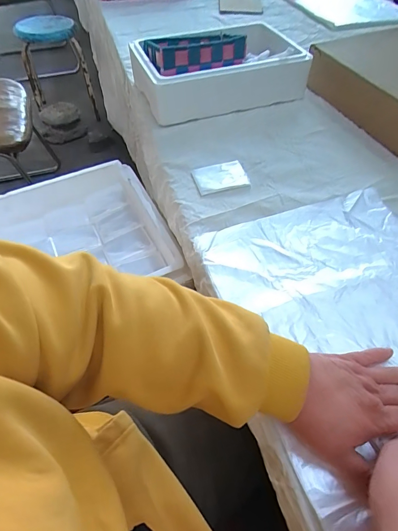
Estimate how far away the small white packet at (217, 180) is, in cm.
57.9
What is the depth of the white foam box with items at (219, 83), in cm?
72.5
